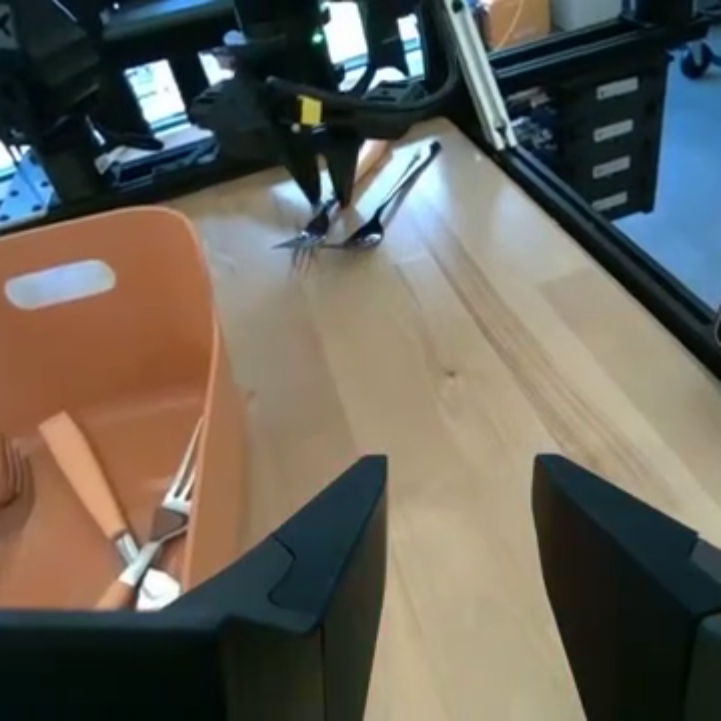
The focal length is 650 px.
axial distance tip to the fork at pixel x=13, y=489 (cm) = 21.5
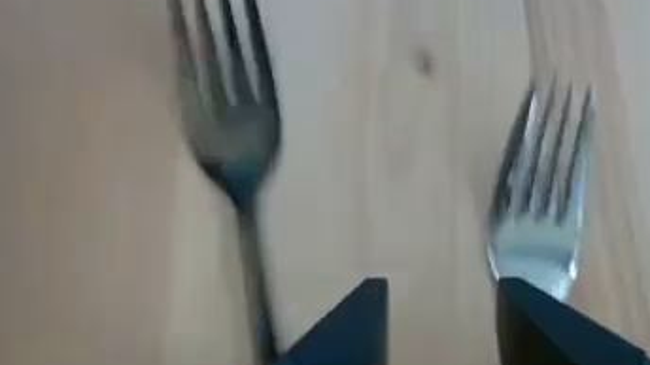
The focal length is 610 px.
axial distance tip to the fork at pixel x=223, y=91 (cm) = 6.0
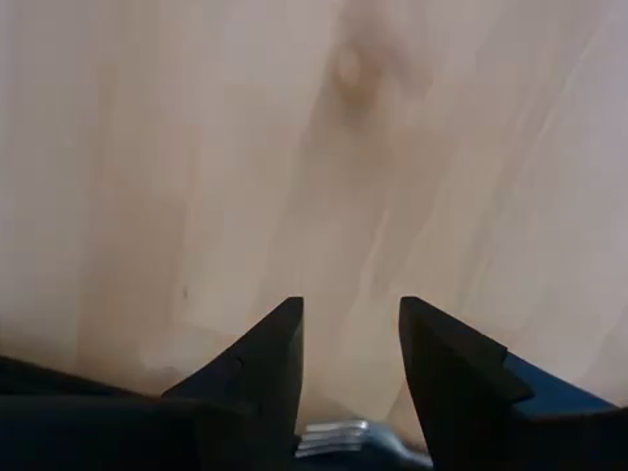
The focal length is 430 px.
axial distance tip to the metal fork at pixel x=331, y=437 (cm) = 10.3
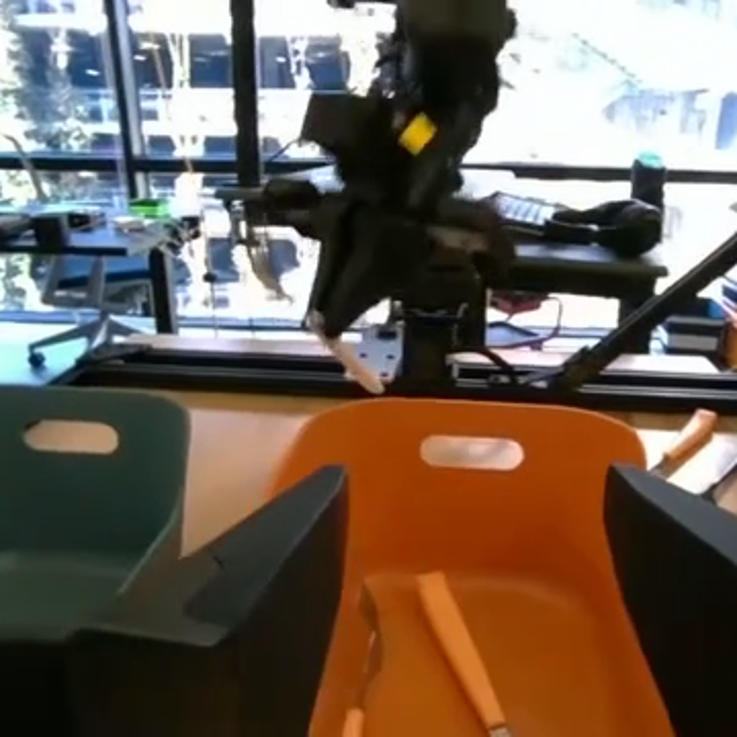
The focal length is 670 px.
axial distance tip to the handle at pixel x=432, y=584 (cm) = 23.8
